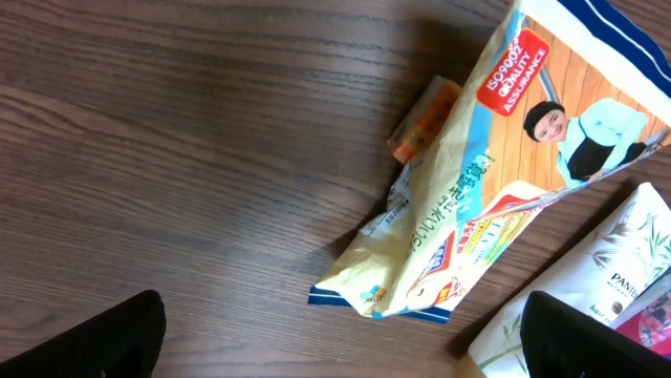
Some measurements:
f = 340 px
**does the tool need to go right to center on the snack bag at (560,116)
(1) Yes
(2) No**
1

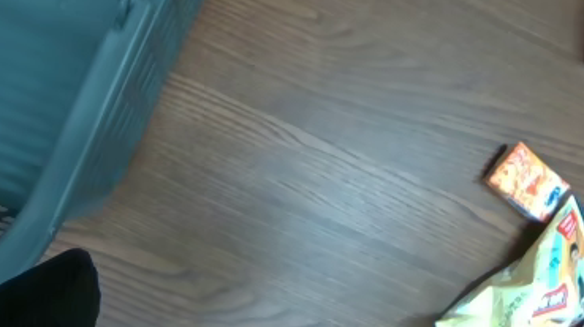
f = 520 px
**does the tool need to go right to center on the wipes packet at (505,324)
(1) Yes
(2) No**
1

